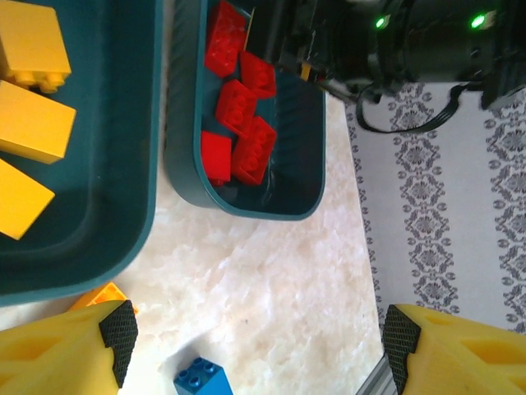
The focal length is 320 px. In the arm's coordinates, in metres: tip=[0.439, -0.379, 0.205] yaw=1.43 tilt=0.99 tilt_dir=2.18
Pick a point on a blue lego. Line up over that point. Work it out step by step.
Blue lego: at (201, 380)
Spot straight below the gripper: (98, 285)
Offset right in the image ≈ 0.104 m
Offset up in the image ≈ -0.086 m
Image right, in the arm's axes = (cos(yaw), sin(yaw)) = (cos(1.43), sin(1.43)) = (0.140, 0.990)
Image up, in the arm's axes = (-sin(yaw), cos(yaw)) = (-0.990, 0.140)
Move = offset right × image right + offset up × image up = 0.104 × (0.140, 0.990) + (-0.086) × (-0.990, 0.140) = (0.100, 0.091) m
Goal = tip + move = (0.439, -0.379) + (0.100, 0.091) = (0.539, -0.288) m
Length of the move = √(0.100² + 0.091²) = 0.135 m
Lined up before moving (within 0.02 m)? 0.135 ≥ 0.02, so no
